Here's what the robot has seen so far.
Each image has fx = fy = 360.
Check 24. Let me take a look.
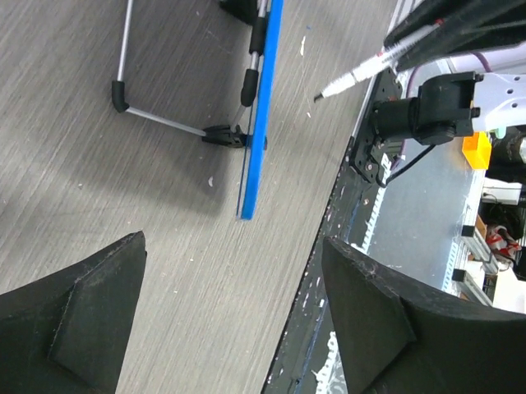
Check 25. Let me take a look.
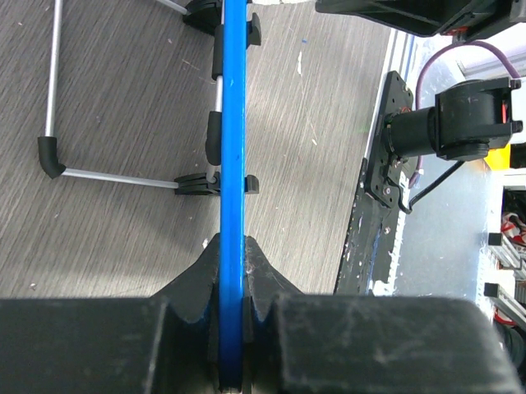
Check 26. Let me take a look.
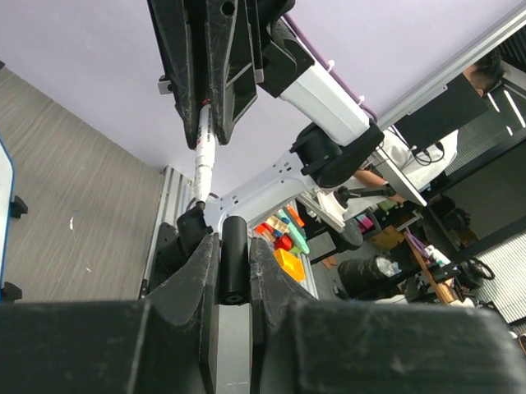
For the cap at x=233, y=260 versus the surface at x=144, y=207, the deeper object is the surface at x=144, y=207.
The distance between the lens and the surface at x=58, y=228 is 56 cm.
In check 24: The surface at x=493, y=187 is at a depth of 328 cm.
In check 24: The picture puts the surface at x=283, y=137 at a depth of 45 cm.
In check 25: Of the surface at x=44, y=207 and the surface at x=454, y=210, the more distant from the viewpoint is the surface at x=454, y=210.
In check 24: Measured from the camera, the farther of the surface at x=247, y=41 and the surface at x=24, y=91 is the surface at x=247, y=41.
